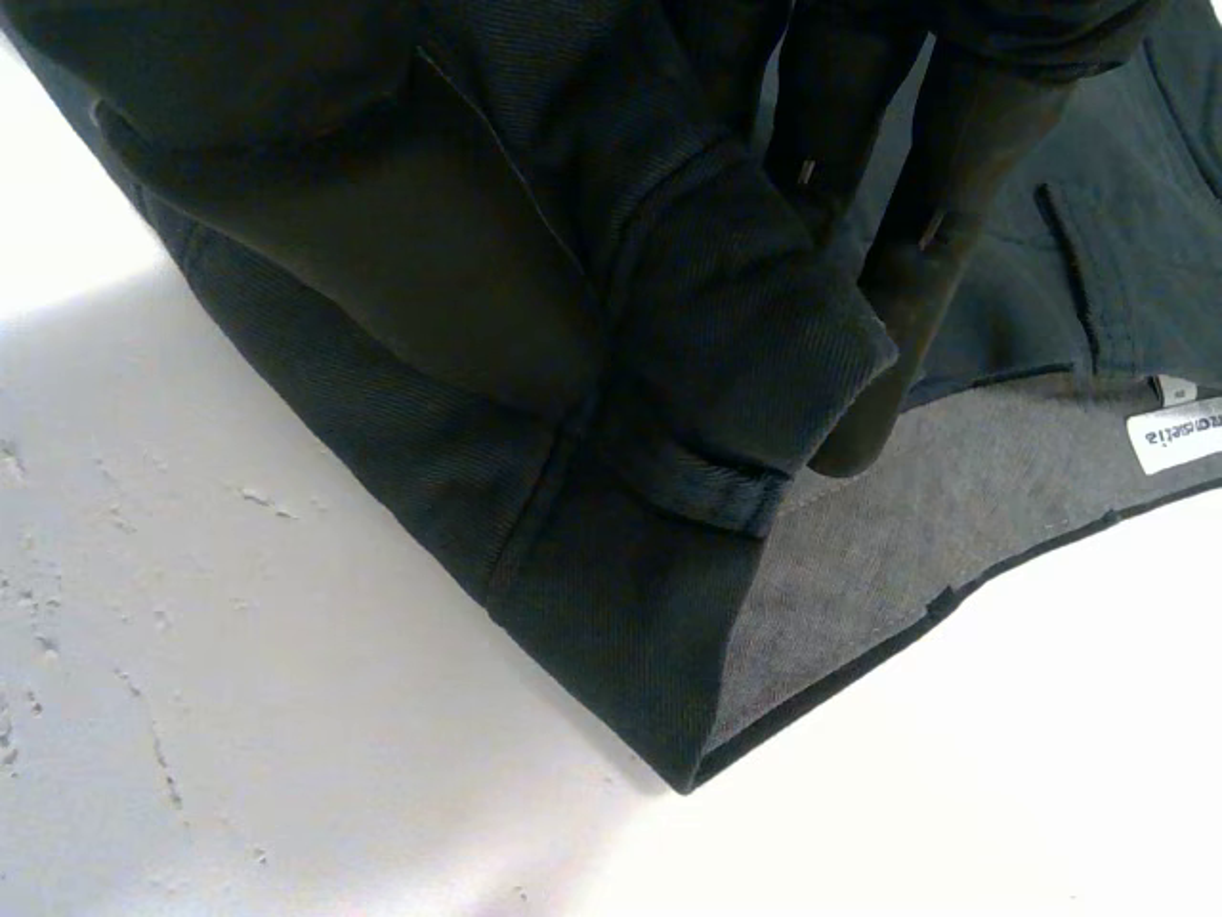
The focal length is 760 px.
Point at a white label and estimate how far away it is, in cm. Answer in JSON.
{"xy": [1169, 436], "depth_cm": 21.7}
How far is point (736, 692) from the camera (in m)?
0.14
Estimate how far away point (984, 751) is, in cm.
15.5
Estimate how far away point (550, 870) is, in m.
0.11
